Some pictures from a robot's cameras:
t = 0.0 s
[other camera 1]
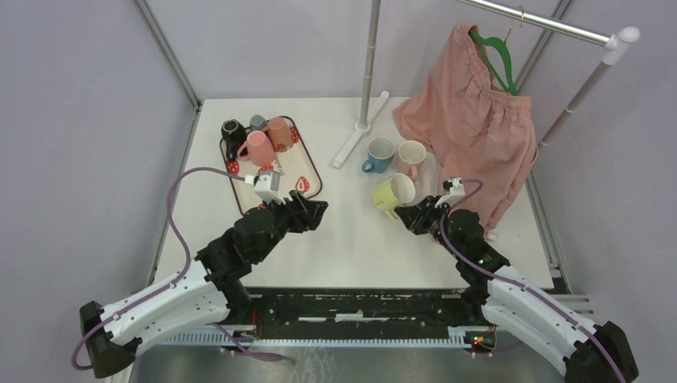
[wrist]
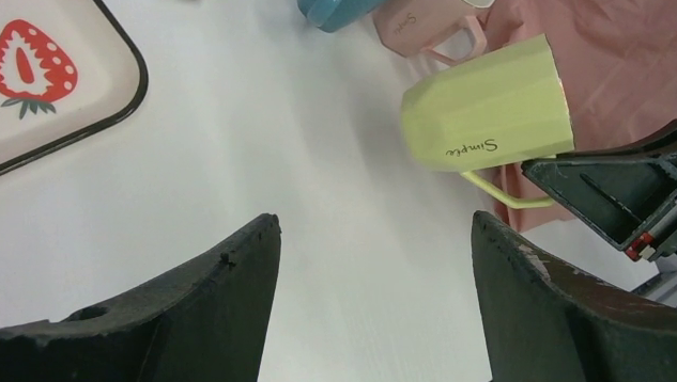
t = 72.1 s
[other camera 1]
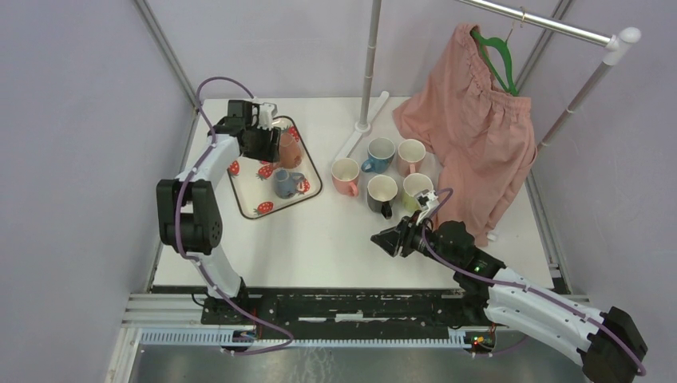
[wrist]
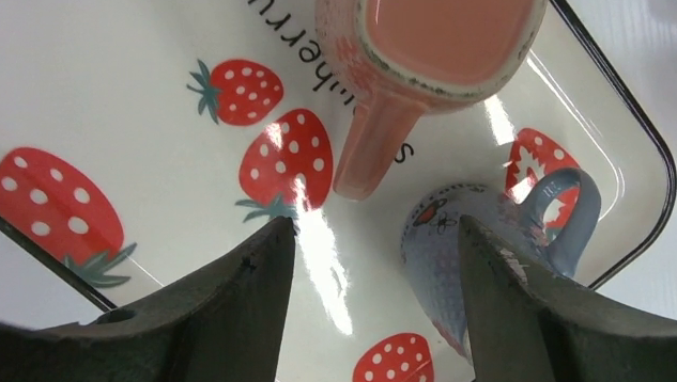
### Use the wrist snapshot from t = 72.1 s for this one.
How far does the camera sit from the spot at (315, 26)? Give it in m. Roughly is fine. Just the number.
0.21

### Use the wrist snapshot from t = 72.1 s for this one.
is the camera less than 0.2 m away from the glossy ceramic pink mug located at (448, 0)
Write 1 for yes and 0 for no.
1

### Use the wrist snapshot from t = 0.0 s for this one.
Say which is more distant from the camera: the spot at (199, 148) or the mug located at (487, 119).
spot at (199, 148)

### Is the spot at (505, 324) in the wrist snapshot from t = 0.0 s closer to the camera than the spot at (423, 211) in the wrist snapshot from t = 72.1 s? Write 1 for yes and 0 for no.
1

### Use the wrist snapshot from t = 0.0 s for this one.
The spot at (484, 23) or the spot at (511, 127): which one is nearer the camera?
spot at (511, 127)

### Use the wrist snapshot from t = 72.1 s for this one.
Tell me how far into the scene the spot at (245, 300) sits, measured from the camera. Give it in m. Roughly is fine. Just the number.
0.10

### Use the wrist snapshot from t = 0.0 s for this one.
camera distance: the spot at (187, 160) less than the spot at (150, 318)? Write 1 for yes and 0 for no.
0

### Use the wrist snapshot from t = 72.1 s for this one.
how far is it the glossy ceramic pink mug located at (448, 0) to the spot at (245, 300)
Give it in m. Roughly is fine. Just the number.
0.09

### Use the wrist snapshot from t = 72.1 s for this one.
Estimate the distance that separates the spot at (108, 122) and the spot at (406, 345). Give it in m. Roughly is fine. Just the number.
0.19

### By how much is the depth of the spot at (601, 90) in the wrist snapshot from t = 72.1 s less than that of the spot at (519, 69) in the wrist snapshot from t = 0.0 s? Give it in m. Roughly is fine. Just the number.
0.06

